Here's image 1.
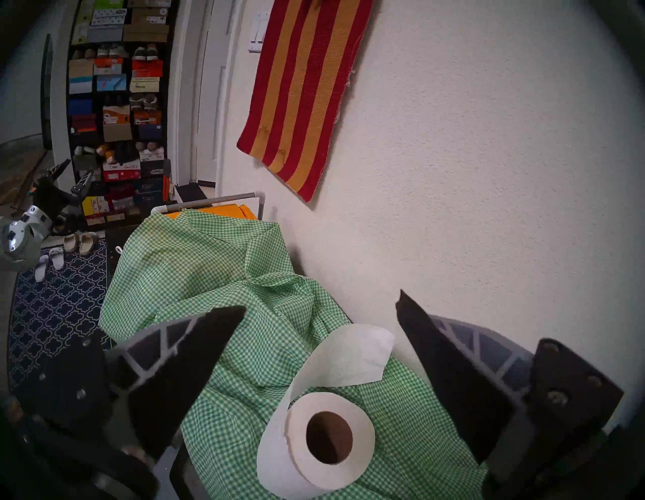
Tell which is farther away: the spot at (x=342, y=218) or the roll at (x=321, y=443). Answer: The spot at (x=342, y=218)
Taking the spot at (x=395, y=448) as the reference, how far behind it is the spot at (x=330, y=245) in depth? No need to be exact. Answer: Approximately 28 centimetres
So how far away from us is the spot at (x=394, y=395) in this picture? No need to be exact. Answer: Approximately 35 centimetres
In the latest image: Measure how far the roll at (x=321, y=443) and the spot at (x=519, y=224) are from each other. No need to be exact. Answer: Approximately 34 centimetres
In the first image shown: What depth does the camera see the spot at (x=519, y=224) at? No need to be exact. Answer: Approximately 28 centimetres
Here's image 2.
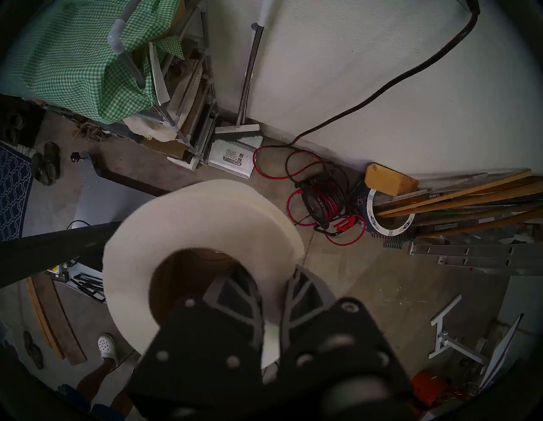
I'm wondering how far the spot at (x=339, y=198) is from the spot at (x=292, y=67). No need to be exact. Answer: Approximately 73 centimetres
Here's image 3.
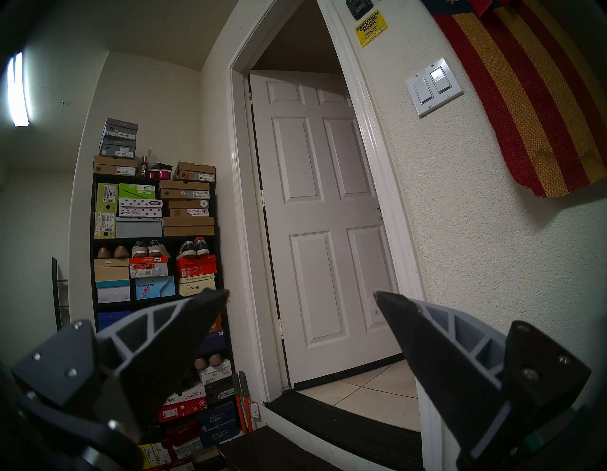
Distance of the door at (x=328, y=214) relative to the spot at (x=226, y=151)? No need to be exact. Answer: Approximately 76 centimetres
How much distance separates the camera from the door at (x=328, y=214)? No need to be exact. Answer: Approximately 136 centimetres
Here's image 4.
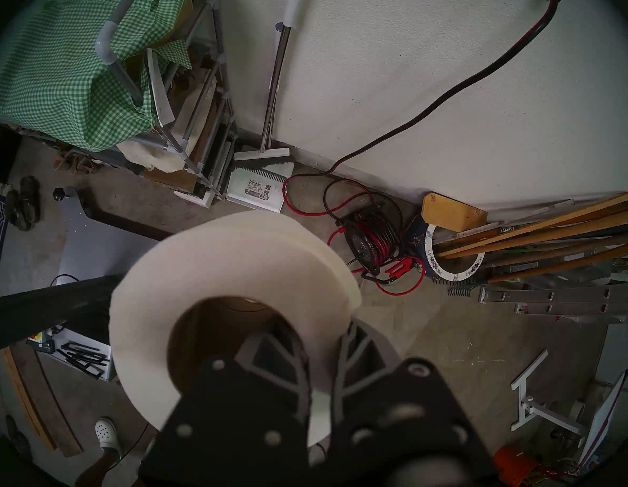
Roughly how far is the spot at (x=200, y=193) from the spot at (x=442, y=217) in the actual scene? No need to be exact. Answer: Approximately 106 centimetres
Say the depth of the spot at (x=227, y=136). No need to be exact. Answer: Approximately 102 centimetres
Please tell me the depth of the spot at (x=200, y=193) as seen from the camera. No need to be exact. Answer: Approximately 105 centimetres
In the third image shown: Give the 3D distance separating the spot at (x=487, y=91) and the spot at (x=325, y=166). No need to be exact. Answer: Approximately 108 centimetres
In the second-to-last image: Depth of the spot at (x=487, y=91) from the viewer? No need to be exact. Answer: Approximately 38 centimetres
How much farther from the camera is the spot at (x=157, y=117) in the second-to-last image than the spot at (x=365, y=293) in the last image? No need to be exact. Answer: 29 centimetres
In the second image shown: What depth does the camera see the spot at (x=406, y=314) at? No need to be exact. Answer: Approximately 153 centimetres
